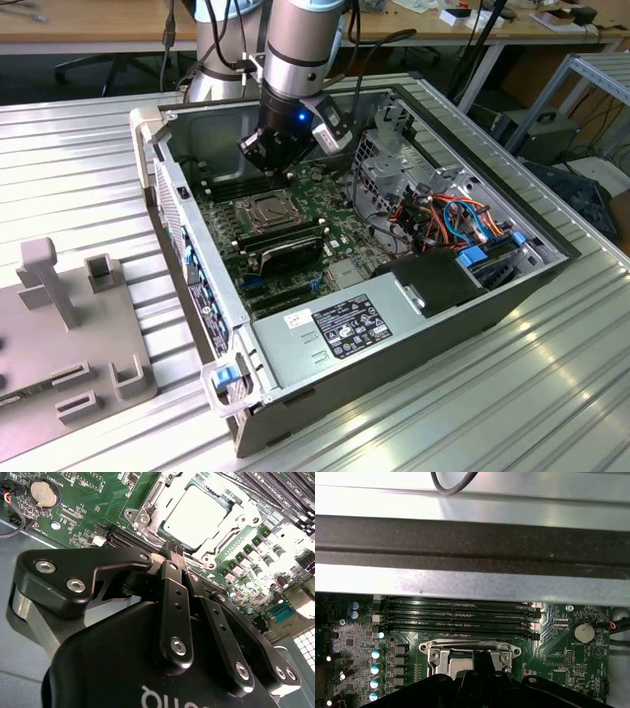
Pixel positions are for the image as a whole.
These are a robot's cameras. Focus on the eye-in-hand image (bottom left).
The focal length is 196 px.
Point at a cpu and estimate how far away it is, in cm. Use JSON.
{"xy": [197, 516], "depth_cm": 16.3}
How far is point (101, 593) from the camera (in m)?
0.102
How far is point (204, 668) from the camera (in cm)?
7.5
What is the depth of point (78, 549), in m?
0.093
